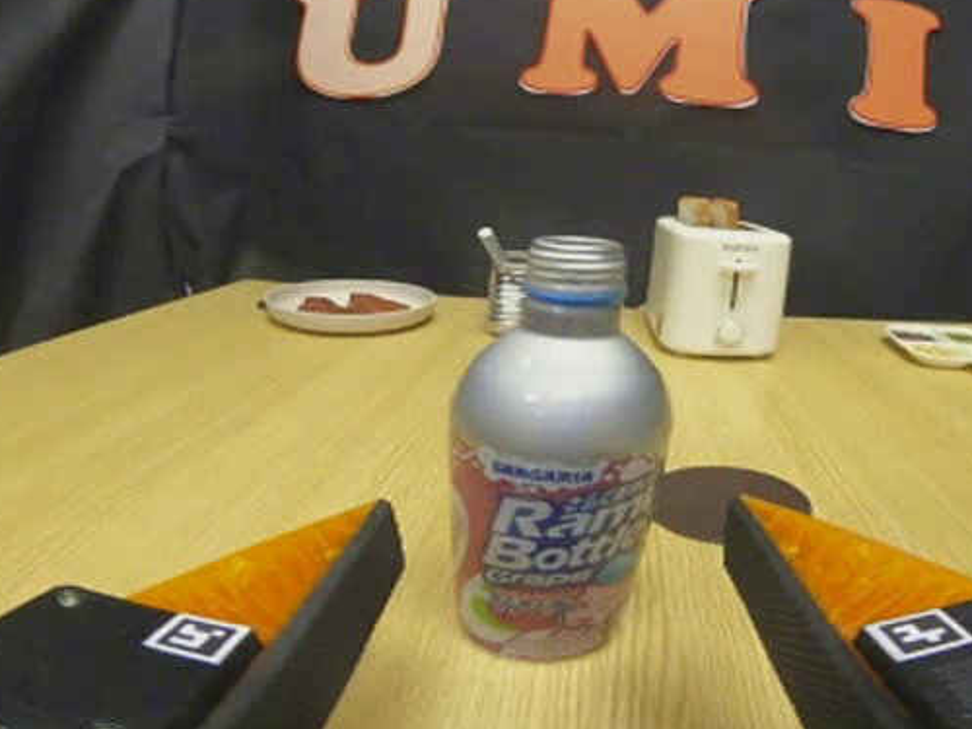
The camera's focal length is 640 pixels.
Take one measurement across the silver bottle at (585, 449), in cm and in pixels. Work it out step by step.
Real size ≈ 6.2 cm
Edge pixels: (451, 449), (667, 449)
Size in pixels = 667 − 451 = 216 px
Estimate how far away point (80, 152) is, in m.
0.757
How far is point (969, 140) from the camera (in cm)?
69.3
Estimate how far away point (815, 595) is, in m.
0.098
